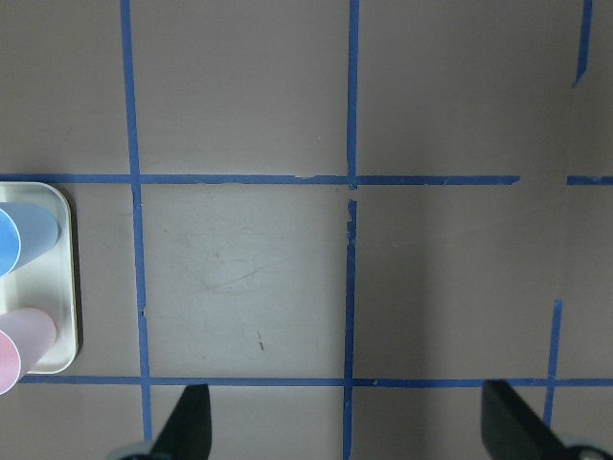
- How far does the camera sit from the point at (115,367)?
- ~0.527 m
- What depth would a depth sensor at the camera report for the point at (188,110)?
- ~0.483 m
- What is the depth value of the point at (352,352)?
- ~0.524 m
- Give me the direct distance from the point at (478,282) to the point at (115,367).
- ~0.437 m
